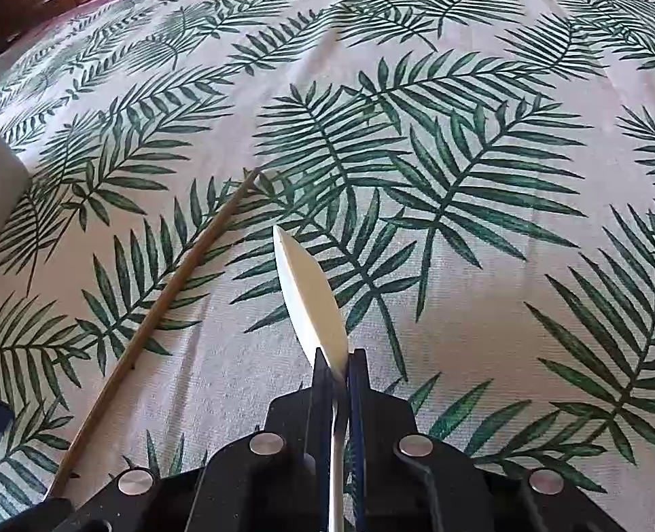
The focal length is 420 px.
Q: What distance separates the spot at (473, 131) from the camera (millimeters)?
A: It's 192 millimeters away.
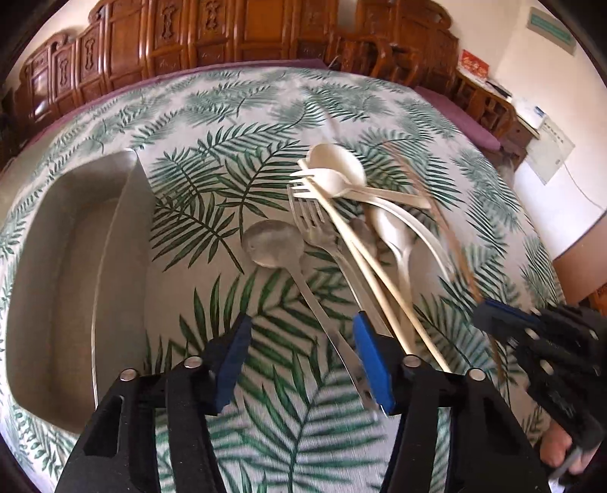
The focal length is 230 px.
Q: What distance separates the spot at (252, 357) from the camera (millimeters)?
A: It's 132 millimeters away.
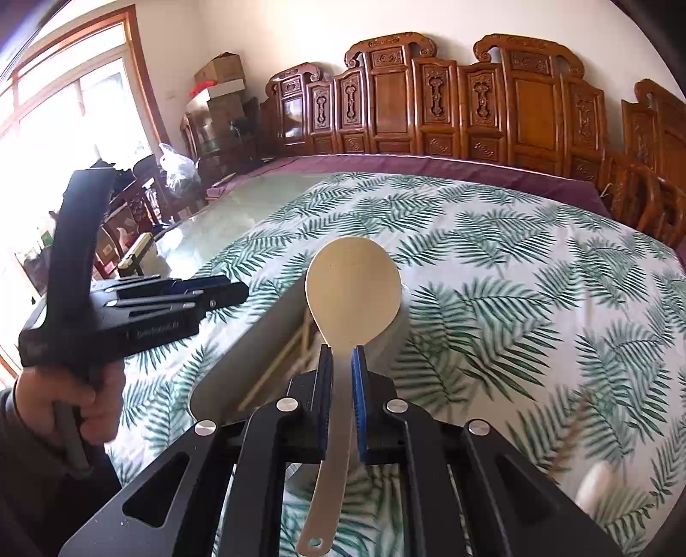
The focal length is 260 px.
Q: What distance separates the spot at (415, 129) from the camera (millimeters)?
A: It's 1066 millimeters away.
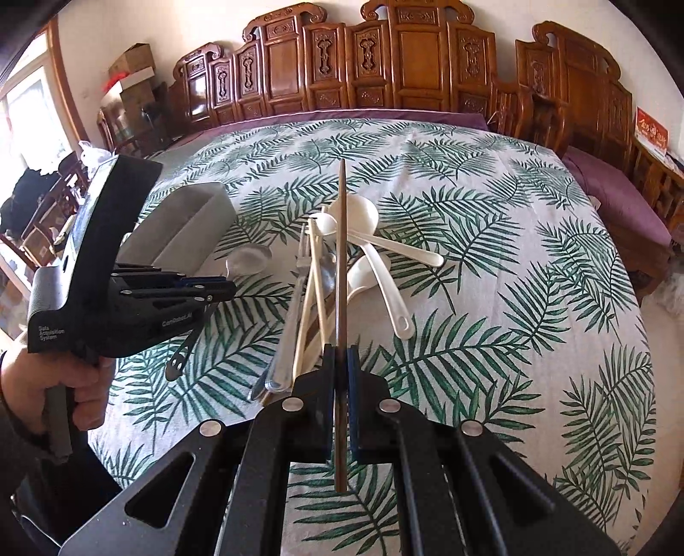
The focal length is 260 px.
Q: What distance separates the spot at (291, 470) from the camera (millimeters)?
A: It's 146 millimeters away.
